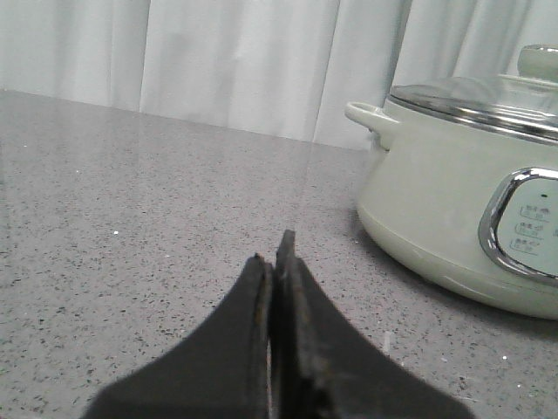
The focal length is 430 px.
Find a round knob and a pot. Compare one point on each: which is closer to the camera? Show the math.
Round knob: pixel (538, 63), depth ≈ 34.7 cm
Pot: pixel (454, 217), depth ≈ 30.3 cm
Depths: 30.3 < 34.7
Closer to the camera: pot
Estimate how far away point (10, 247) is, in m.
0.300
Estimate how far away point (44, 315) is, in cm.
24.0
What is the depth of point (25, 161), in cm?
46.5
